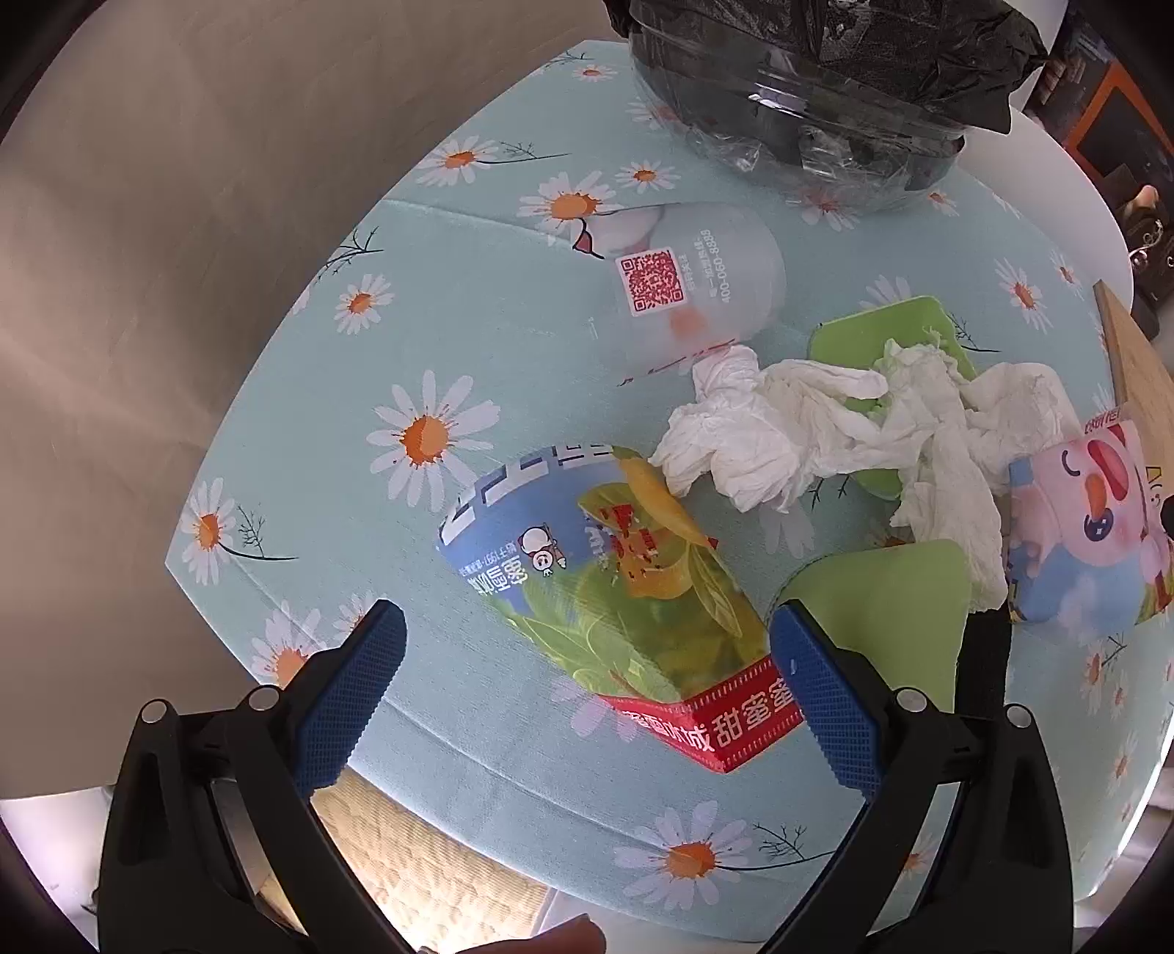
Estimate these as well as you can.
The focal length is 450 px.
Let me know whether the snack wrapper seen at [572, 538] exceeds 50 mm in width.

Yes.

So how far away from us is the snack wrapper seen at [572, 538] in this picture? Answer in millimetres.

Roughly 133 mm.

